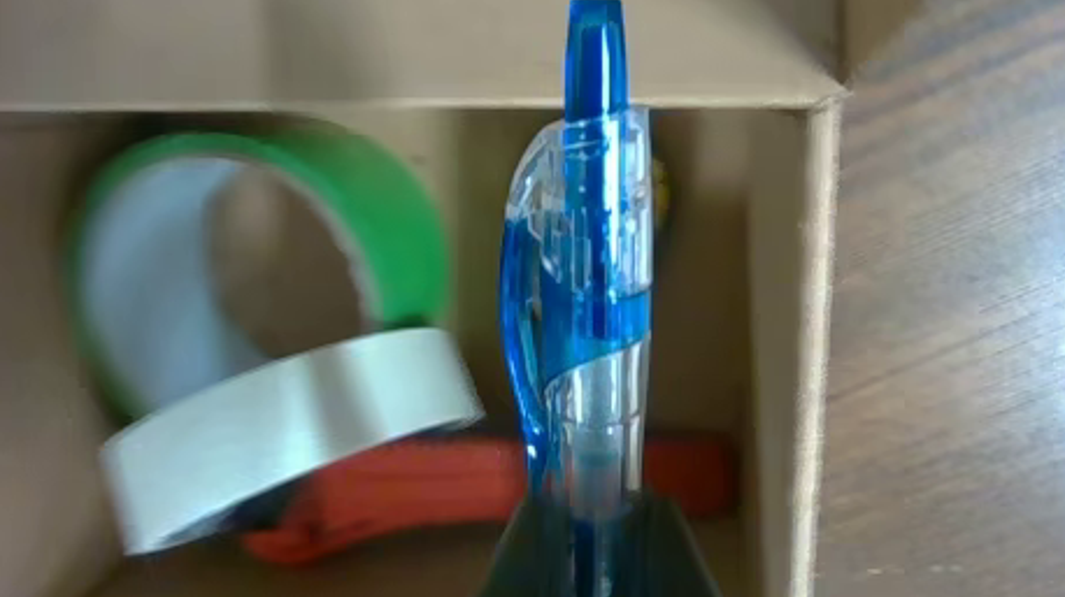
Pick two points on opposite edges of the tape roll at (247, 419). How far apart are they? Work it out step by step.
Physical span ≈ 8.3 cm
Edges: (227, 135), (299, 473)
Span in pixels = √((299 - 227)² + (473 - 135)²) = 346 px
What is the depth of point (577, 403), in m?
0.082
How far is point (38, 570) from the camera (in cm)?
19.1
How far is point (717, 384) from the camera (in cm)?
23.6
